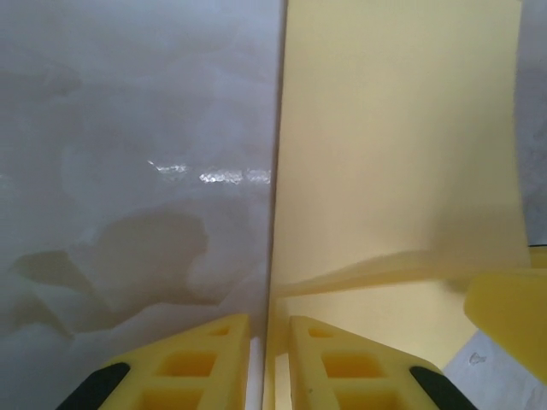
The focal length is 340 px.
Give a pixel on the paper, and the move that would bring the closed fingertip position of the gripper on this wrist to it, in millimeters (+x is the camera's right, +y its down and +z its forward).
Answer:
[394, 154], offset (42, -52, 19)

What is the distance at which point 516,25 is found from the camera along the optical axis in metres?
0.13

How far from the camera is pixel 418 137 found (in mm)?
117

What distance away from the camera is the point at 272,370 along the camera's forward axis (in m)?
0.10

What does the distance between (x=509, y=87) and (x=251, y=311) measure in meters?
0.14

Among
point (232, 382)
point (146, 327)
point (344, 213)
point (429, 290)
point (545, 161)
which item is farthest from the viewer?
point (545, 161)

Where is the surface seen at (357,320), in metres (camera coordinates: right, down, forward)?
(0.031, 0.039, 0.116)

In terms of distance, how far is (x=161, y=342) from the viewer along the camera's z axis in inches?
2.86

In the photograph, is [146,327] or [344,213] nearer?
[146,327]

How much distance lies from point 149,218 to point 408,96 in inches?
3.58

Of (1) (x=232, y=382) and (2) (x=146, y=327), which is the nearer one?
(1) (x=232, y=382)

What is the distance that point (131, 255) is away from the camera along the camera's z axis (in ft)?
0.26

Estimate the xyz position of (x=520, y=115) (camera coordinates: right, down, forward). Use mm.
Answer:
(109, -40, 143)

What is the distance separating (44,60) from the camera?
0.07 m

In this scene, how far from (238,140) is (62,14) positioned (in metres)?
0.04

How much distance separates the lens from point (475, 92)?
12.7 cm

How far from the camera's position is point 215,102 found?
0.267ft

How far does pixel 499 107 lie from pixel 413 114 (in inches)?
2.01
